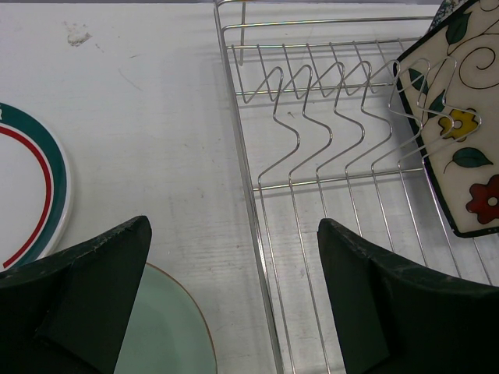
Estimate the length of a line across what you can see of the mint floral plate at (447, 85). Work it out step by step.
Physical size ≈ 20.3 cm
Edges: (448, 17), (448, 219)
Size in the image = 219 - 17 = 202 px
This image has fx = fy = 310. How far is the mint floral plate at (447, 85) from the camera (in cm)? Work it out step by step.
Distance = focal length × physical size / size in the image = 310 × 20.3 / 202 = 31.2 cm
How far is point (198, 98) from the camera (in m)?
0.35
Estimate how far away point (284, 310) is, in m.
0.29
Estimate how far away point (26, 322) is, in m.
0.07
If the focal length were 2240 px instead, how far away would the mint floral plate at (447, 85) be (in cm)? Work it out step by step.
Distance = focal length × physical size / size in the image = 2240 × 20.3 / 202 = 225.1 cm
